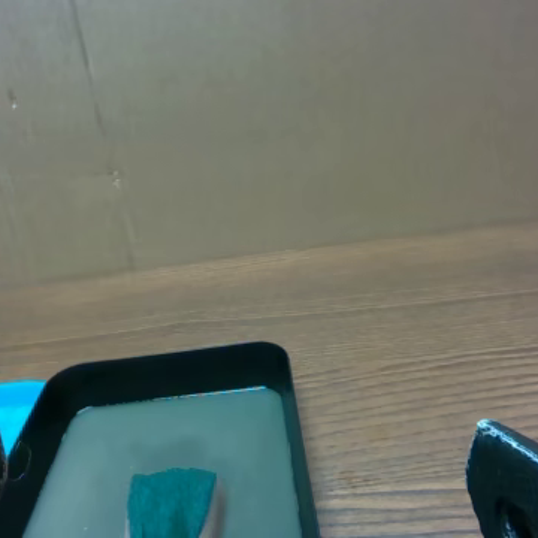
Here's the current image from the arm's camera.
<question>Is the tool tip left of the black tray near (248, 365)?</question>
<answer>Yes.</answer>
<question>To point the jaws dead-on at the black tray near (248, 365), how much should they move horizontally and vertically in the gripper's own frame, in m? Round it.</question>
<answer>You'd move 0.01 m to the right and 0.16 m down.</answer>
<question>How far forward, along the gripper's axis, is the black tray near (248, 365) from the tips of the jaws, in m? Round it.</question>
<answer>0.24 m along the approach axis.</answer>
